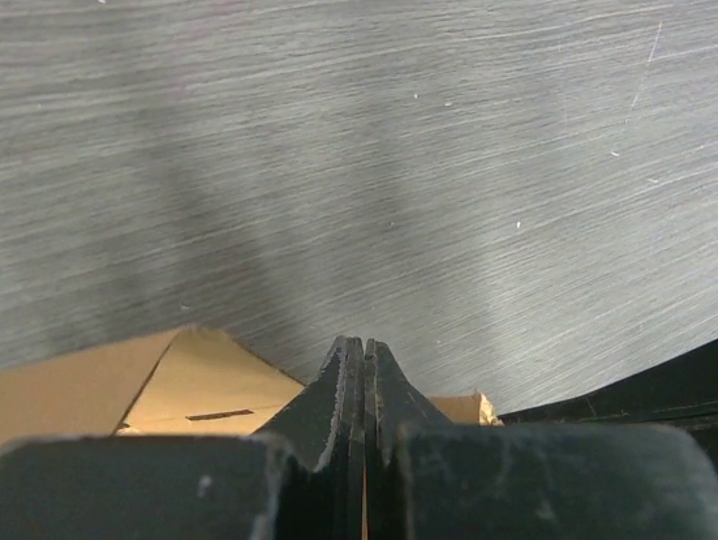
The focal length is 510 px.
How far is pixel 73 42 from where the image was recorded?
0.697 feet

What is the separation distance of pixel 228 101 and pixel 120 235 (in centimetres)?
7.9

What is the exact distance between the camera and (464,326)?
1.064 ft

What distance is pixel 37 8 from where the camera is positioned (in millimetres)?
206

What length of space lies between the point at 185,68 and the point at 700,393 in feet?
0.75

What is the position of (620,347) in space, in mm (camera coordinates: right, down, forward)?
(208, 61, 396)

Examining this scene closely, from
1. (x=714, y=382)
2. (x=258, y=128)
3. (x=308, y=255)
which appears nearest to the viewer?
(x=714, y=382)

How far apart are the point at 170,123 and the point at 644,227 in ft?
1.11

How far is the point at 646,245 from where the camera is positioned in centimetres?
38.7

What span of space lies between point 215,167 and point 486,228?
0.17 m

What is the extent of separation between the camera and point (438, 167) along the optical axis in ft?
0.97

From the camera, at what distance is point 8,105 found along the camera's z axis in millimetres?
207

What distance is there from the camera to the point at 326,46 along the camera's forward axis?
0.841 ft

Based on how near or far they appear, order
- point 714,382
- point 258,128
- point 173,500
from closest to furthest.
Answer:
point 173,500 → point 714,382 → point 258,128

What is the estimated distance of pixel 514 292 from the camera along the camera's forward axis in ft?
1.11

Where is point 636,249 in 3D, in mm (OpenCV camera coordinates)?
(211, -15, 382)

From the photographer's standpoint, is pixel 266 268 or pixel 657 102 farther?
pixel 657 102

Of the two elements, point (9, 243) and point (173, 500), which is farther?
point (9, 243)

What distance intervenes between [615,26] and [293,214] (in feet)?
0.82

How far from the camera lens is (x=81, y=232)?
0.23 metres

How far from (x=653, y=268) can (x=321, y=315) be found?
0.28 m

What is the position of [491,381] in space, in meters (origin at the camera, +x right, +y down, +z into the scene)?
(0.090, 0.076, 0.343)

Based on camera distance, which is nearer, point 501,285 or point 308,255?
point 308,255
